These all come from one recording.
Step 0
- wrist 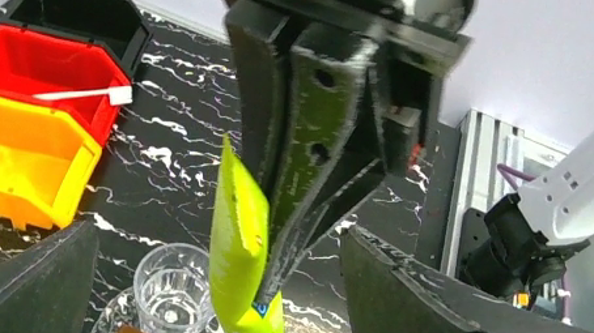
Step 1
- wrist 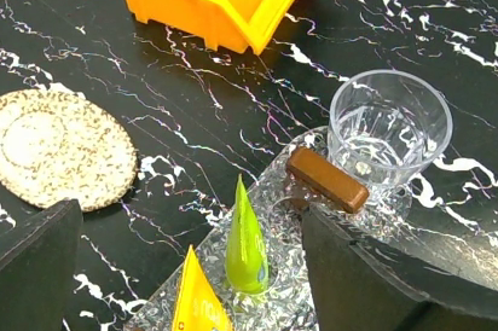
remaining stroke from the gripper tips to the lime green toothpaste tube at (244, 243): 1.6 inches.
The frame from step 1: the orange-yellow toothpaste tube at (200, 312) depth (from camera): 9.7 inches.
